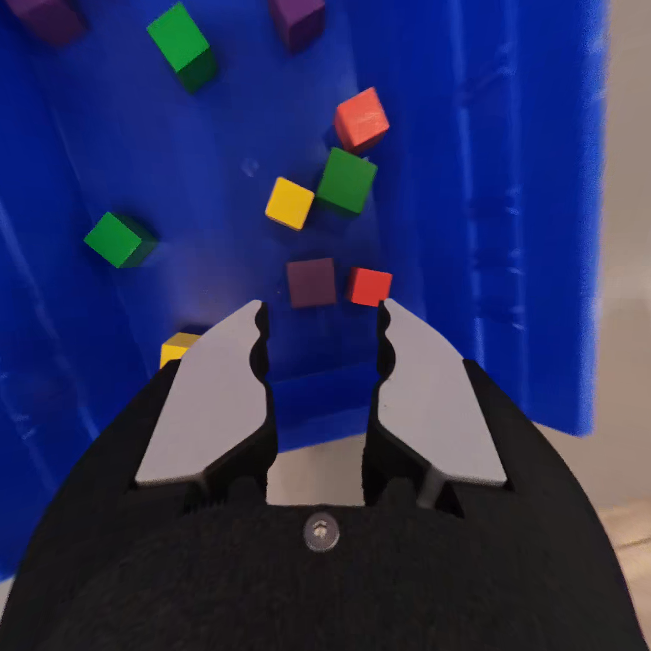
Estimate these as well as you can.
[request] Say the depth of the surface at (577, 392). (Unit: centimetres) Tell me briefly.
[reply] That's 10.9 cm.
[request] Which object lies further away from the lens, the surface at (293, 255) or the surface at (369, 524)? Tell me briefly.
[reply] The surface at (293, 255), I'd say.
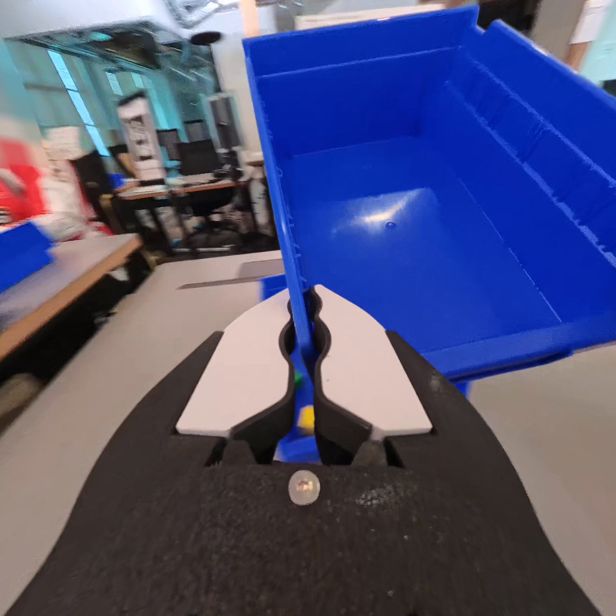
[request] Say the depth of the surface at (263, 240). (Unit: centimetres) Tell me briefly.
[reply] That's 269.0 cm.
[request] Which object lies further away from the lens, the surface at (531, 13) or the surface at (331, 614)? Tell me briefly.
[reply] The surface at (531, 13), I'd say.
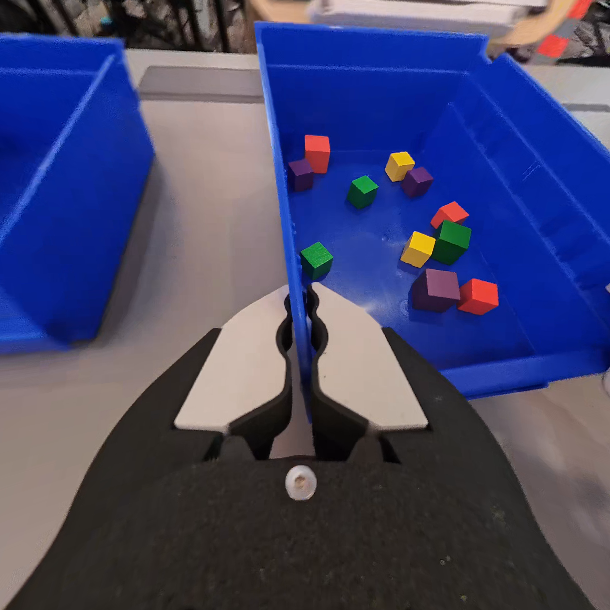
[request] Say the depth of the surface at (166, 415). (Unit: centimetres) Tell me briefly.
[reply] That's 6.5 cm.
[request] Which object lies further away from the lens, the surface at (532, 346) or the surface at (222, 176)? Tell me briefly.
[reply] The surface at (222, 176), I'd say.
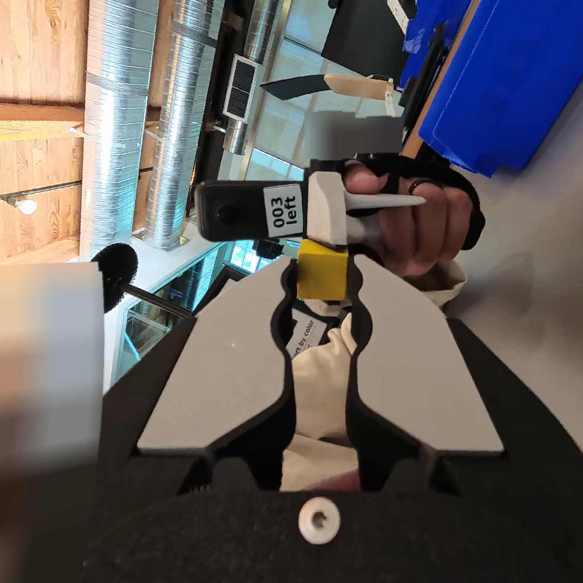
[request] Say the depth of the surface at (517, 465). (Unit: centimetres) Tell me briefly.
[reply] That's 5.7 cm.
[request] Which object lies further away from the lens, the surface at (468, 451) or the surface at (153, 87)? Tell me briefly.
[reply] The surface at (153, 87), I'd say.
